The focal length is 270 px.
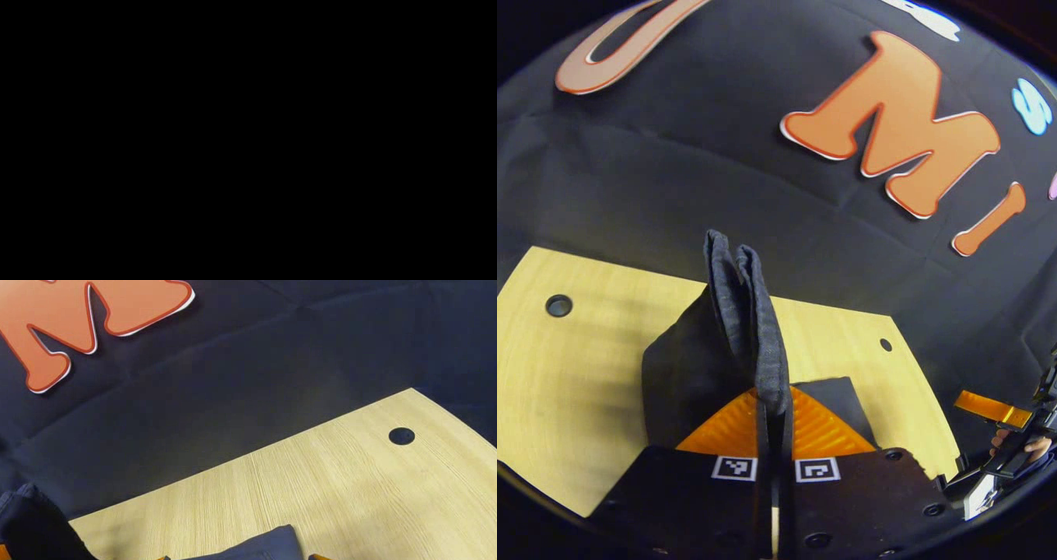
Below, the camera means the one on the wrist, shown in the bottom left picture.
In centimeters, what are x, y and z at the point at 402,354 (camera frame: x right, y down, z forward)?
(31.9, -16.5, 46.5)

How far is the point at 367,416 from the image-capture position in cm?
51.2

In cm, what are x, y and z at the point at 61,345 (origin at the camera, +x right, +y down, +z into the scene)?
(-31.5, -16.0, 35.0)

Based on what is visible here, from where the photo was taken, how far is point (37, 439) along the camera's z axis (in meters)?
0.455

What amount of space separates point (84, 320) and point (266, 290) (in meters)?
0.293

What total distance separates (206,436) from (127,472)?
222 millimetres

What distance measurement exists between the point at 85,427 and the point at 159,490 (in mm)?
253

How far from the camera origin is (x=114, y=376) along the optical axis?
16.32 inches

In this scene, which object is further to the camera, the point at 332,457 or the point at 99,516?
the point at 99,516

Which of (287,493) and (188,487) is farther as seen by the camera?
(188,487)

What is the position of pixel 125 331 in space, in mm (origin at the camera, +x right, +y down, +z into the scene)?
(-193, -168, 368)

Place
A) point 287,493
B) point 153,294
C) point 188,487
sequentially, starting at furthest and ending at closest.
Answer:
point 188,487 → point 287,493 → point 153,294

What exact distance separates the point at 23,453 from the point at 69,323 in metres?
0.406

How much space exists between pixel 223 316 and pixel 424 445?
0.414 metres

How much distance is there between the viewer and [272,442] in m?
0.567

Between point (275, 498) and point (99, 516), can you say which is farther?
point (99, 516)

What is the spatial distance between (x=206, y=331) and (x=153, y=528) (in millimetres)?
455

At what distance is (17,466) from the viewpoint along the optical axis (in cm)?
48.9

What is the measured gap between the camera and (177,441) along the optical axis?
20.71 inches

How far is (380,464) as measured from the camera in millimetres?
399

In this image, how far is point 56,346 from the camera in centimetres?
34.8

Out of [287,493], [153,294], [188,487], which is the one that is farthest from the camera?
[188,487]

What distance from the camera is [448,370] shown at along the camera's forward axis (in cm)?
48.8
